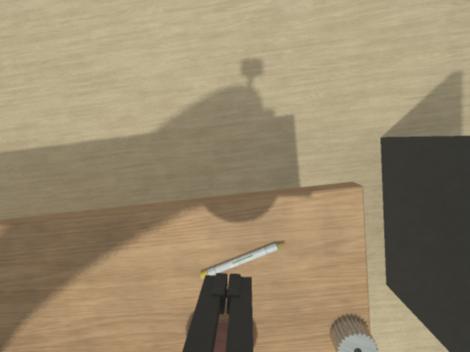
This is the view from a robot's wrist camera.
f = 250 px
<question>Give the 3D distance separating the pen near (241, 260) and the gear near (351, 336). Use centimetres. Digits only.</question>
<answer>13.1</answer>
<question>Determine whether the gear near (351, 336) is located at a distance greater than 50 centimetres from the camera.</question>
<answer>no</answer>
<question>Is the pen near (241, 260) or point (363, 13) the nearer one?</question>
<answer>pen near (241, 260)</answer>
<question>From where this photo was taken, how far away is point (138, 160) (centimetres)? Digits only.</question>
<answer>91.6</answer>
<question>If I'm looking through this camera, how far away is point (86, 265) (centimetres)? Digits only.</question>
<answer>27.7</answer>
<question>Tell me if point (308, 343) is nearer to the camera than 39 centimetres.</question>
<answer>yes</answer>
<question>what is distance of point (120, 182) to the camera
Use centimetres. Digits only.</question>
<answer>93.3</answer>
